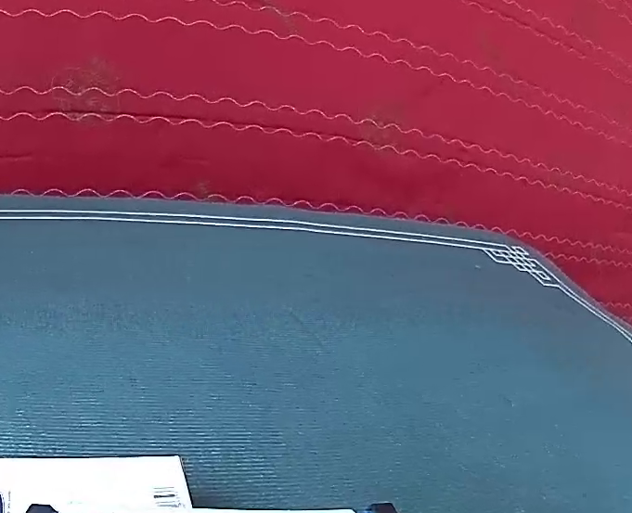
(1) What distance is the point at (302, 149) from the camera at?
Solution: Around 59.2 centimetres.
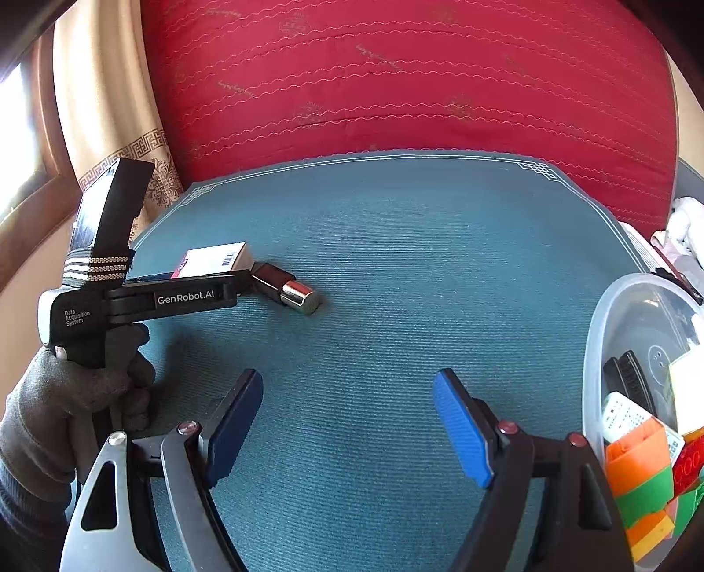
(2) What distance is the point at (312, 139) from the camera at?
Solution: Around 49.4 centimetres.
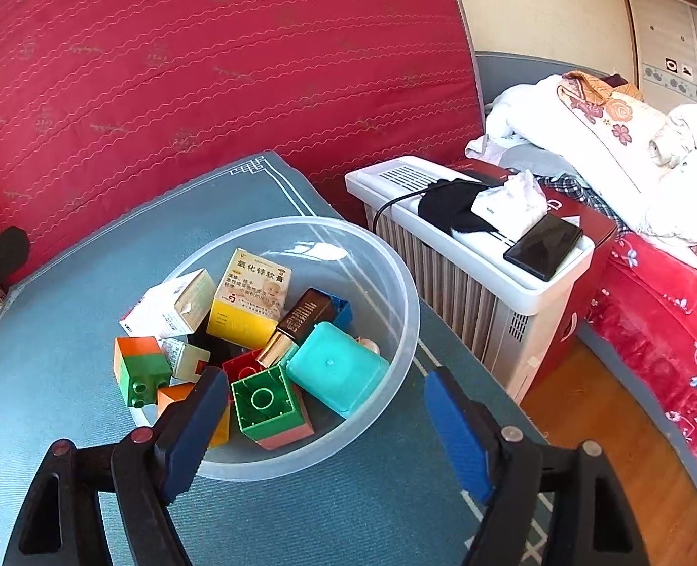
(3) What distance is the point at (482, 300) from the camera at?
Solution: Around 47.7 centimetres.
